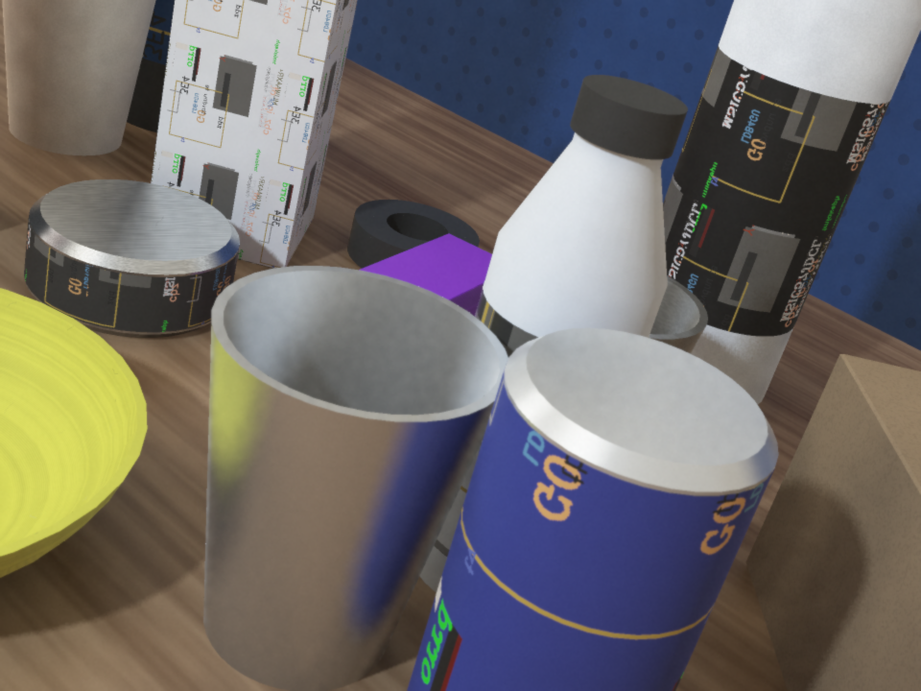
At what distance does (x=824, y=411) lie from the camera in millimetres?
402

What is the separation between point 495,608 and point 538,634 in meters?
0.012

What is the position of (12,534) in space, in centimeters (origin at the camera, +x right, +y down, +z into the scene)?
(-13.2, 5.6, 34.9)

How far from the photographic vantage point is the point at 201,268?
47.2cm

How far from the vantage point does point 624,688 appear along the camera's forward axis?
10.86 inches

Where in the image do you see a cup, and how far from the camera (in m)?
(329, 474), 0.286 m

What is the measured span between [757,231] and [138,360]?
260mm

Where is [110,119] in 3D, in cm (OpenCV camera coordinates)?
(-18.3, -11.8, 61.9)

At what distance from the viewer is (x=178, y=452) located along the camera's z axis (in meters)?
0.416

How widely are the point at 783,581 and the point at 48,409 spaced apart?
0.254 metres

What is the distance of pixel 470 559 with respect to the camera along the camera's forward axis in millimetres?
281

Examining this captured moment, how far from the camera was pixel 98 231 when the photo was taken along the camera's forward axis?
0.471 m

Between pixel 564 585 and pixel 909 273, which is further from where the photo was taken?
pixel 909 273

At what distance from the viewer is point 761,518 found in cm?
47.2

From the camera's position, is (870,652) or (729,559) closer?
(729,559)

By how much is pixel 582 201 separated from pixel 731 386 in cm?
7.0

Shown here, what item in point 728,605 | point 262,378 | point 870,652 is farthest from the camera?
point 728,605

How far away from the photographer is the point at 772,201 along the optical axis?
49.6 centimetres
